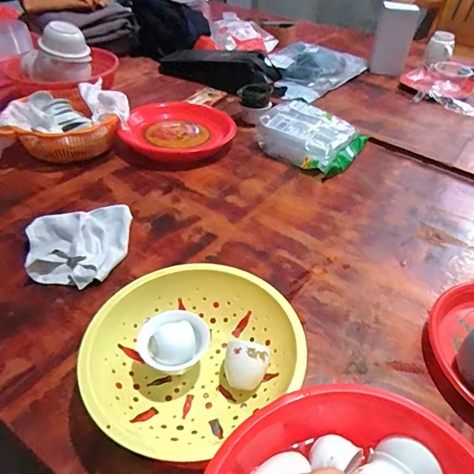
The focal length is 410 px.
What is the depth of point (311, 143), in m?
0.912
